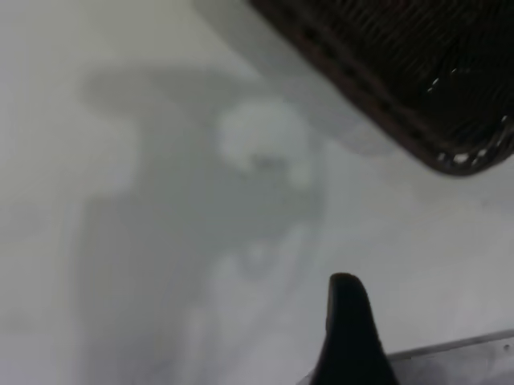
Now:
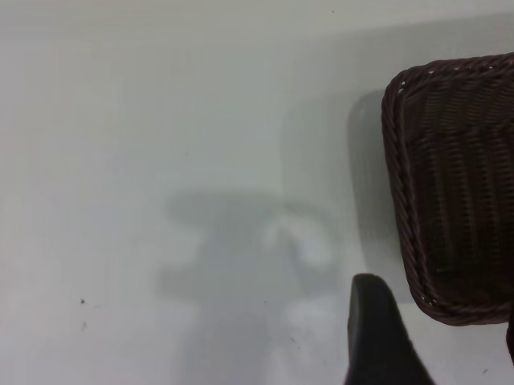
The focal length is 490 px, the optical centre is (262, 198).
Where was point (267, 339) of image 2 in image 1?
[208, 170]
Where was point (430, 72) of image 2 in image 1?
out of view
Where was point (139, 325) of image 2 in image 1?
[18, 152]
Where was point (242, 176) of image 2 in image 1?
out of view
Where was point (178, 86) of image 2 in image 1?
out of view
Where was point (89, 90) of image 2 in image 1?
out of view
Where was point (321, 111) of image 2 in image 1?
out of view
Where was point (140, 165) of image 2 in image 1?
out of view
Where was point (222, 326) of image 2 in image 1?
[143, 152]
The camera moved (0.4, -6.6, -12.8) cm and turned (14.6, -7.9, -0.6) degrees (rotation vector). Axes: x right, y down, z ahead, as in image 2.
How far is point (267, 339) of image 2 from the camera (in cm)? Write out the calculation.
Match in image 1: (208, 170)
Lens distortion: small
With the camera's turn undone = (208, 170) rotated by (-14.6, 7.9, 0.6) degrees = (275, 296)
Disparity in y = 296 − 339 = -43 px
Pixels from centre = 296 − 198 = 98 px
Depth = (focal length × move down − pixels from centre × move ahead) ÷ disparity = (490 × (-6.6) − 98 × (-12.8)) ÷ (-43) = (-3234 − (-1254.4)) ÷ (-43) = -1979.6 ÷ (-43) = 46.0 cm
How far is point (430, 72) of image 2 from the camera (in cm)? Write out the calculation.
Match in image 1: out of view, so can't triangulate
Depth ≈ 37.6 cm
